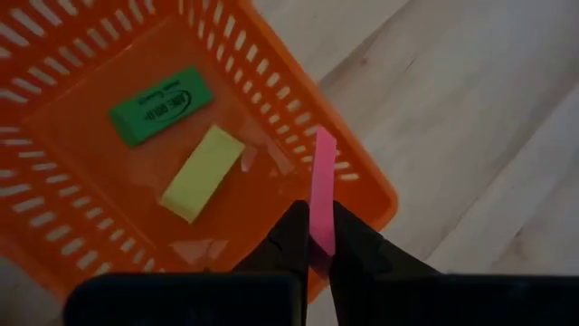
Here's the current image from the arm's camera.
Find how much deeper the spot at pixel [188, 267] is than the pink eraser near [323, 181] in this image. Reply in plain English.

The additional distance from the camera to the spot at pixel [188, 267], beyond the pink eraser near [323, 181], is 61 mm.

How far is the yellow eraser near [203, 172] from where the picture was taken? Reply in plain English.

The yellow eraser near [203, 172] is at a depth of 151 mm.

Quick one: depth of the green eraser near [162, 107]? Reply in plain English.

From where the picture was taken, the green eraser near [162, 107] is about 145 mm away.

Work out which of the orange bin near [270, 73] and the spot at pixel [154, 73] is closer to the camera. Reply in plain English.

Of the orange bin near [270, 73] and the spot at pixel [154, 73], the shallower in depth is the orange bin near [270, 73].

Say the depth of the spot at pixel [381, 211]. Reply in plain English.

The spot at pixel [381, 211] appears at a camera distance of 121 mm.

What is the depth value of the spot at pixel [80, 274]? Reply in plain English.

The spot at pixel [80, 274] is at a depth of 110 mm.

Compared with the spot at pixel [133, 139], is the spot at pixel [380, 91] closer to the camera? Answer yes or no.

no

